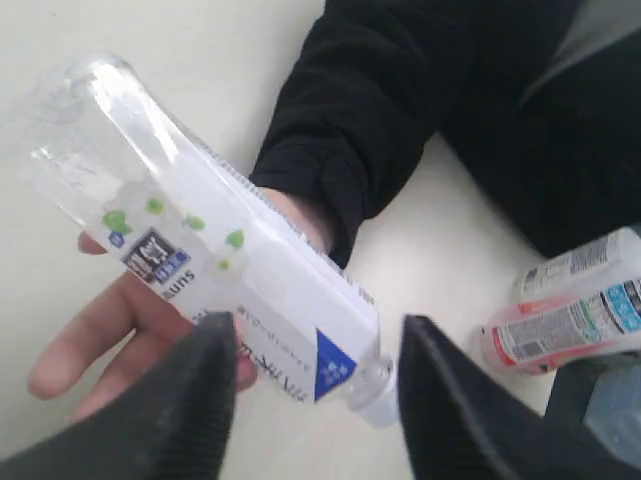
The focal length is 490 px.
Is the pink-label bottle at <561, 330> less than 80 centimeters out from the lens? Yes.
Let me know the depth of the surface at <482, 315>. 48.9 centimeters.
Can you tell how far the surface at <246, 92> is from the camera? 46.1 centimeters.
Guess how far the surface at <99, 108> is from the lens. 15.2 centimeters.
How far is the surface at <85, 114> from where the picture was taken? 15.2 centimeters.
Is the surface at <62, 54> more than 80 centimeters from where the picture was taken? No.
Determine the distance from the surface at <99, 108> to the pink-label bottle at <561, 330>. 38.1 centimeters.
